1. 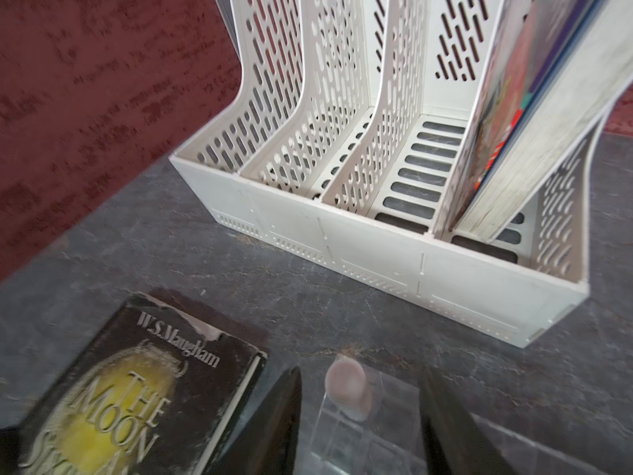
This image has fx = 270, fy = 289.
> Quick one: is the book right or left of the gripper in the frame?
left
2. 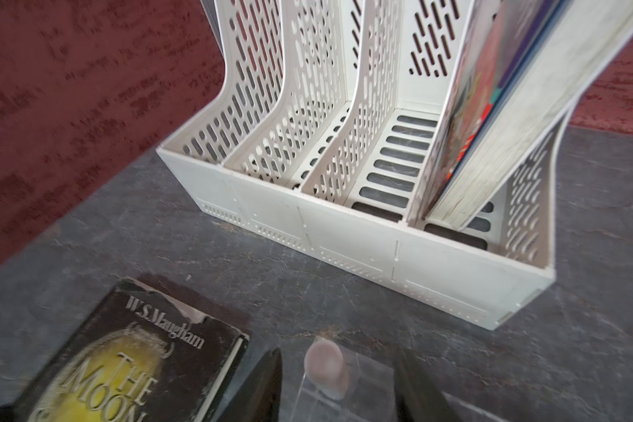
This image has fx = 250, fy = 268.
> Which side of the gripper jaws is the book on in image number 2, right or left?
left
